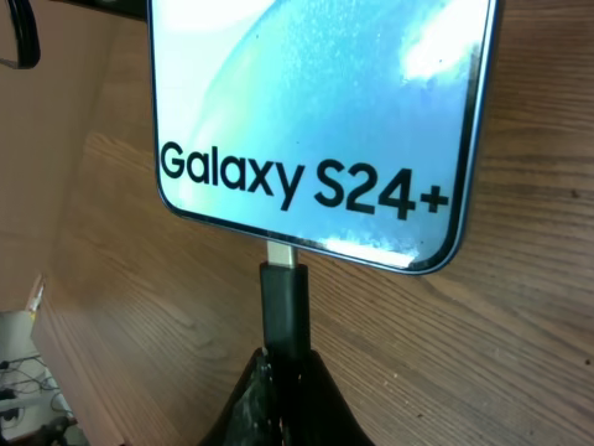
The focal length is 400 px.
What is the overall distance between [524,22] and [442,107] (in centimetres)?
28.7

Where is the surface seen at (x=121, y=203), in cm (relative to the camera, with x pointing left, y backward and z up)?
(27.5, -63.0, 3.0)

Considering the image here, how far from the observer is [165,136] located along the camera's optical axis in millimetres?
96

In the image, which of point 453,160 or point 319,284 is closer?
point 453,160

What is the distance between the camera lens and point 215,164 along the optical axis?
0.293ft

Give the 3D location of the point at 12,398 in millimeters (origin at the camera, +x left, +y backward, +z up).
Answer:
(2006, -2819, -1238)

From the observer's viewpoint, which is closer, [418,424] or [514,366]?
[514,366]

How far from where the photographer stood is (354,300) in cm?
34.0

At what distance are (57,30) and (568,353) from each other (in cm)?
81.4

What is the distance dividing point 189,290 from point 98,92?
0.48 meters

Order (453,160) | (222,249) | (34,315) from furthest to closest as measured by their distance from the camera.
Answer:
(34,315), (222,249), (453,160)

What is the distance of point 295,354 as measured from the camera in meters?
0.09

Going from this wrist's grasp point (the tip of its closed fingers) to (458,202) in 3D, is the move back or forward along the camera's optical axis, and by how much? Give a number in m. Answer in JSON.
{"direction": "back", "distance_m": 0.031}

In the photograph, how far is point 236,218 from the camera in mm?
89

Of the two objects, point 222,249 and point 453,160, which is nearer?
point 453,160

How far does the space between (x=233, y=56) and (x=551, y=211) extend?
0.821ft

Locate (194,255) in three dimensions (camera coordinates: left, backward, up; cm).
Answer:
(12.4, -49.0, -4.0)

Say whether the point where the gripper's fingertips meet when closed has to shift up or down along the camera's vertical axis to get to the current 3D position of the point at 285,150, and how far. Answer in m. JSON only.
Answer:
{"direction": "up", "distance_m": 0.049}

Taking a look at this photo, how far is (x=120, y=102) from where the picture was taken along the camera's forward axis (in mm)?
685

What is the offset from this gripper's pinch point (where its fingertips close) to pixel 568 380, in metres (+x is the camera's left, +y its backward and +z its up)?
(-0.163, -0.143, -0.060)

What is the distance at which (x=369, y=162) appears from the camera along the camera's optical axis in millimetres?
71

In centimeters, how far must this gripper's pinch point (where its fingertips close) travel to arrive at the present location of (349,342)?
25.4

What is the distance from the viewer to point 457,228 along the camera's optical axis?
0.07m

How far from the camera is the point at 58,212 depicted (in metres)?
0.77

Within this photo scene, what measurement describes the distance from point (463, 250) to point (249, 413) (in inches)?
10.21

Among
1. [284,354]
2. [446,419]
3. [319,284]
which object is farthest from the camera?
[319,284]

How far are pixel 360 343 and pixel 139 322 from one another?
0.35 metres
